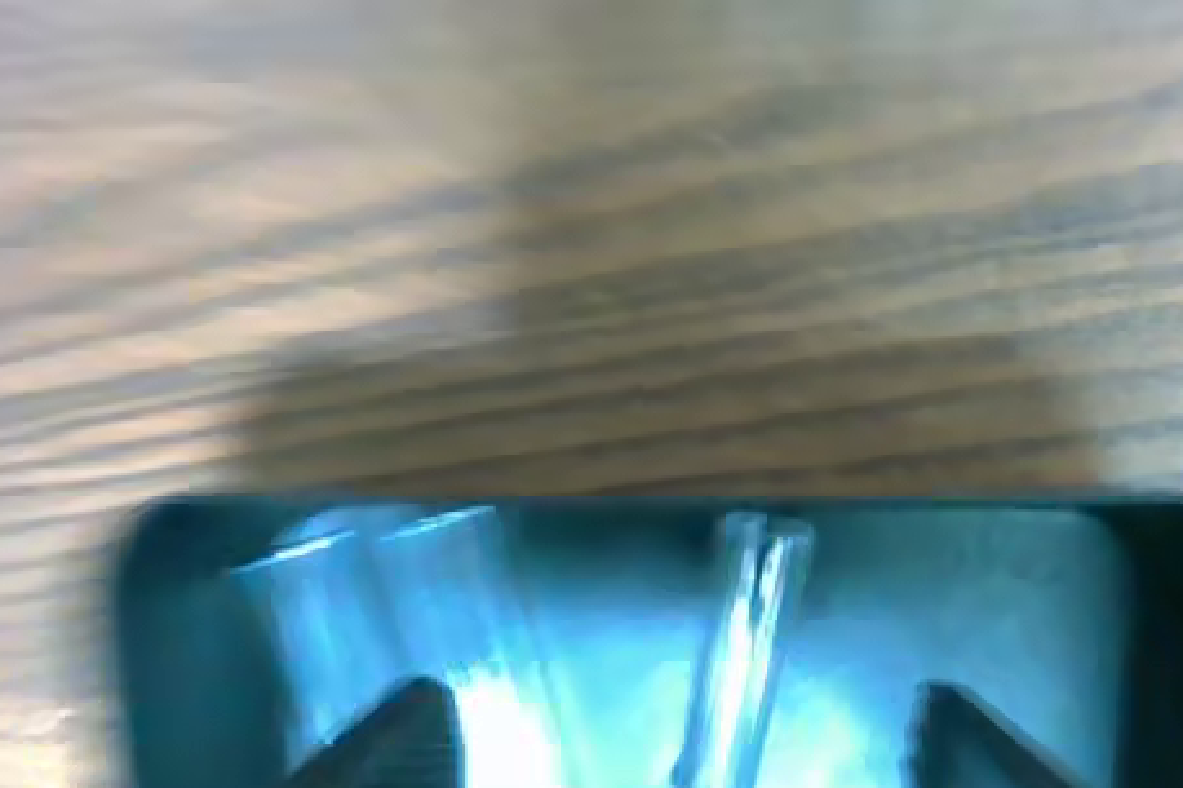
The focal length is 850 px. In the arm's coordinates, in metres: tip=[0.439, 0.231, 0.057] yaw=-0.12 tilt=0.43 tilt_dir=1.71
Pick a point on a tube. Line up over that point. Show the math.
Tube: pixel (732, 644)
Going straight down, the gripper lands at: (725, 603)
Gap right in the picture ≈ 0.001 m
Gap up in the picture ≈ -0.009 m
Picture right, in the arm's axes = (cos(yaw), sin(yaw)) = (cos(-0.12), sin(-0.12)) = (0.993, -0.120)
Picture up, in the arm's axes = (-sin(yaw), cos(yaw)) = (0.120, 0.993)
Move = gap right × picture right + gap up × picture up = 0.001 × (0.993, -0.120) + (-0.009) × (0.120, 0.993) = (0.000, -0.009) m
Goal = tip + move = (0.439, 0.231) + (0.000, -0.009) = (0.439, 0.222) m
Distance to move = √(0.000² + (-0.009)²) = 0.009 m
Lined up already (within 0.02 m)? 0.009 < 0.02, so yes
